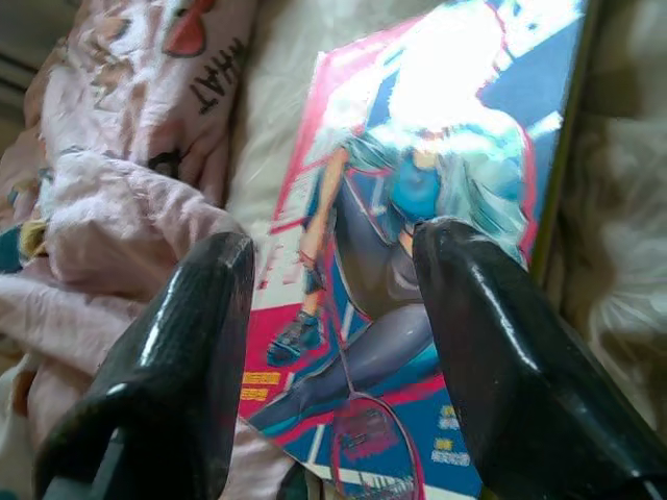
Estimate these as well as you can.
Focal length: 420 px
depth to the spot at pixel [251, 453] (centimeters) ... 20
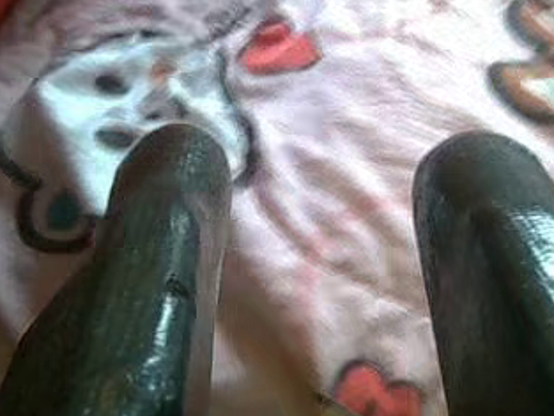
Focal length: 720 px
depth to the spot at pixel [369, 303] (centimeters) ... 36
